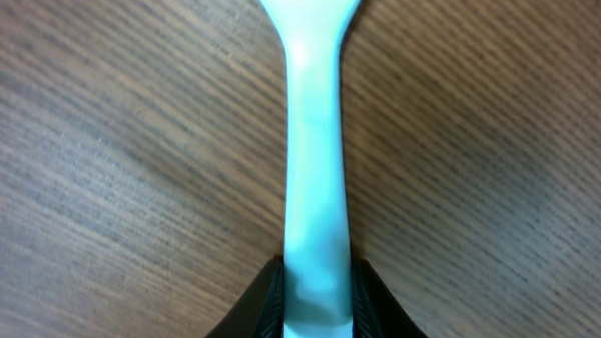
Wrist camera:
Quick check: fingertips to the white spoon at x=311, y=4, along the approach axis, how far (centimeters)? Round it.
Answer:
1 cm
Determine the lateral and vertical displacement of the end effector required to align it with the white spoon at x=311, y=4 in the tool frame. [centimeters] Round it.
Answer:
0 cm to the left / 7 cm up
